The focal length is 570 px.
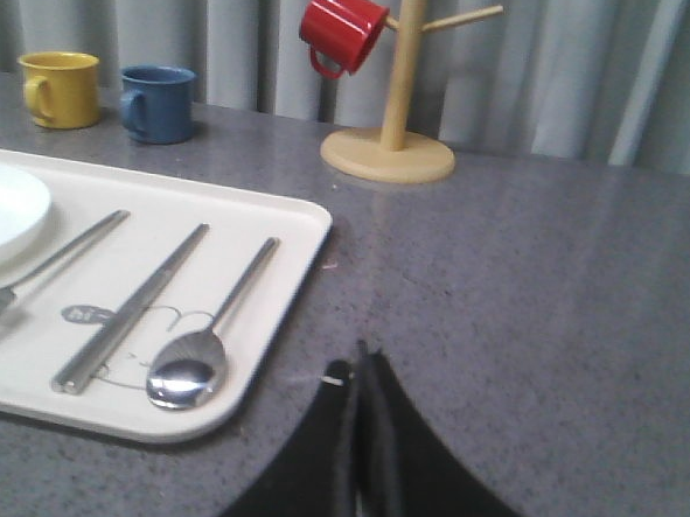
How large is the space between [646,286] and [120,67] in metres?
0.668

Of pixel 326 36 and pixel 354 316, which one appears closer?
pixel 354 316

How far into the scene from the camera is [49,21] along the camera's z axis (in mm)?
750

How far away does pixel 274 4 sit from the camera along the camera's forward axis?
2.291 feet

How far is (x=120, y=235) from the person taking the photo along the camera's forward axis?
1.396 ft

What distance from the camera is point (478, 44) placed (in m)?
0.652

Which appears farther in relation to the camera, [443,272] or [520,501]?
[443,272]

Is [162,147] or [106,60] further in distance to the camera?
[106,60]

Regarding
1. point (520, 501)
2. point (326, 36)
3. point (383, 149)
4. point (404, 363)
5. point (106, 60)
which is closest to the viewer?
point (520, 501)

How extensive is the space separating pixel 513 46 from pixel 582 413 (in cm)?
47.9

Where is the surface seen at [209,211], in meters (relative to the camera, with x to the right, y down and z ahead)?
(-0.111, -0.038, 0.473)

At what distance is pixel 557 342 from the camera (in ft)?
1.191

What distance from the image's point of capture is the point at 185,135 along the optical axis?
2.022 ft

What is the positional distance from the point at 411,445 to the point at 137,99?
1.879 feet

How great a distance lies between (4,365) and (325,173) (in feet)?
1.132

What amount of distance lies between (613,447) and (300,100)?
56.8cm

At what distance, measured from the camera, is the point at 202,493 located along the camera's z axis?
24.8cm

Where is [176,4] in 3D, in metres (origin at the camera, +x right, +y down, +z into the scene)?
(-0.212, -0.322, 0.726)

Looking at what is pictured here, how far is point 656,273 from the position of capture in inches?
17.93

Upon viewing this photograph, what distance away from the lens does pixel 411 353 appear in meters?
0.341

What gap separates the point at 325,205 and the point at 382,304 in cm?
15.2

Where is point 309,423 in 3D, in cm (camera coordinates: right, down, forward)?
(-0.5, 2.5, 8.8)

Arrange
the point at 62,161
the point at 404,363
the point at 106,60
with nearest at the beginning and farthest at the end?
the point at 404,363
the point at 62,161
the point at 106,60
